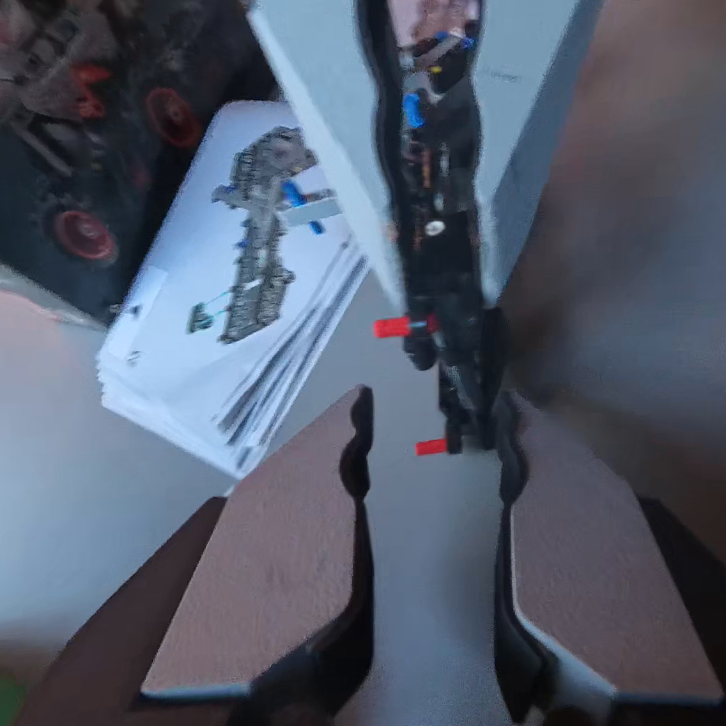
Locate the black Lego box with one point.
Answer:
(23,94)

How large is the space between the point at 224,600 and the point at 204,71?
13.32 inches

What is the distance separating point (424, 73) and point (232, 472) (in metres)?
0.174

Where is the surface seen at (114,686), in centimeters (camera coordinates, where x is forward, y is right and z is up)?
(6.3, -3.0, -4.1)

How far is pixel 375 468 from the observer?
0.187 meters

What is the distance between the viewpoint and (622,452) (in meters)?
0.143

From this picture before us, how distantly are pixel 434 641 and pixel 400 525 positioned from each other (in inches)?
1.56

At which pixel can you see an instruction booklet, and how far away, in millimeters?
(235, 306), 267 millimeters

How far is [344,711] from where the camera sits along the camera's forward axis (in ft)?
0.482

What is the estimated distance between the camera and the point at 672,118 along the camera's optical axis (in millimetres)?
197

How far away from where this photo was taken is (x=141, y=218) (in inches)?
12.71

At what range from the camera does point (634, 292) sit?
169mm

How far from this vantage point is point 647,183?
7.41 inches

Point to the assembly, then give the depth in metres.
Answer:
[448,239], 0.127 metres

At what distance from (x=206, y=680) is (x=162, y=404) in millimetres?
219

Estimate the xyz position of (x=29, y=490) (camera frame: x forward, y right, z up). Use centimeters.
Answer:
(29.5, -17.3, -7.3)

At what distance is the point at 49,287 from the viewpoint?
0.292 m
